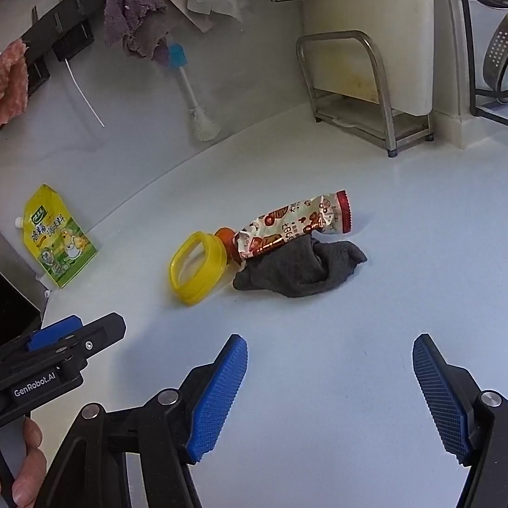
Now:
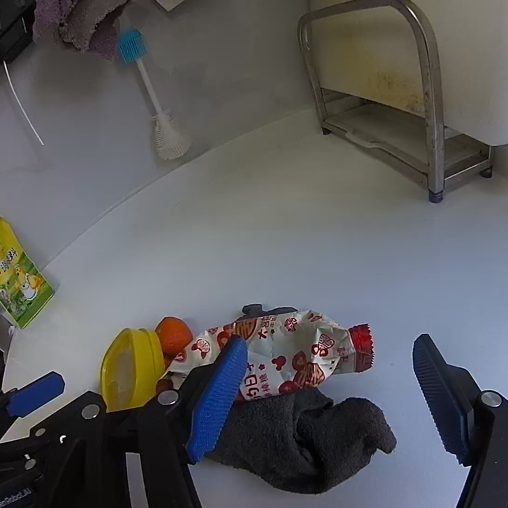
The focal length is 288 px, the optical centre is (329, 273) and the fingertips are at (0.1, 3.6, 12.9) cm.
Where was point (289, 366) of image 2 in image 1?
[308, 219]
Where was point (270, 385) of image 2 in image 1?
[298, 229]
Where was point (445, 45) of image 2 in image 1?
[386, 59]
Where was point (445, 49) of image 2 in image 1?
[386, 62]
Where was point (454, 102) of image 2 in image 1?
[394, 93]
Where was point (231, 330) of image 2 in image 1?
[273, 214]
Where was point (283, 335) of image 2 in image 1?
[304, 208]
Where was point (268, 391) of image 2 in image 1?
[297, 232]
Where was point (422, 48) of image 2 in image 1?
[374, 62]
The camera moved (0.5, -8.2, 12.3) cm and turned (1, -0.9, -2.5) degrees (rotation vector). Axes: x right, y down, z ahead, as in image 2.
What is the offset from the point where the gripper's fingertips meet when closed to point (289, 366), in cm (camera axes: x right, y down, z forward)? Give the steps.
Match in image 1: (308, 219)
Lens distortion: small
Corrected for the turn = (308, 219) rotated by (-1, 0.9, 2.5) degrees = (315, 223)
Disparity in y = 223 - 366 = -143 px
Pixels from centre = 223 - 273 = -50 px
Depth = (focal length · move down - pixels from centre · move ahead) / disparity = (288 · (-8.2) - (-50) · 12.3) / (-143) = (-2361.6 - (-615)) / (-143) = -1746.6 / (-143) = 12.2 cm
Right of the camera ≈ -1.8 cm
Down from the camera ≈ 4.1 cm
Offset = (right, down, depth) - fingertips = (-1.8, 4.1, 12.2) - (0.1, 3.6, 12.9) = (-1.9, 0.5, -0.7) cm
Between the fingers? yes
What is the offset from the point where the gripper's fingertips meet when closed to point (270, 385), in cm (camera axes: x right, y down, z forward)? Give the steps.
Match in image 1: (298, 229)
Lens distortion: small
Corrected for the turn = (298, 229) rotated by (-1, 0.9, 2.5) degrees = (304, 233)
Disparity in y = 233 - 385 = -152 px
Pixels from centre = 233 - 273 = -40 px
Depth = (focal length · move down - pixels from centre · move ahead) / disparity = (288 · (-8.2) - (-40) · 12.3) / (-152) = (-2361.6 - (-492)) / (-152) = -1869.6 / (-152) = 12.3 cm
Right of the camera ≈ -2.7 cm
Down from the camera ≈ 5.1 cm
Offset = (right, down, depth) - fingertips = (-2.7, 5.1, 12.3) - (0.1, 3.6, 12.9) = (-2.8, 1.5, -0.6) cm
Between the fingers? maybe
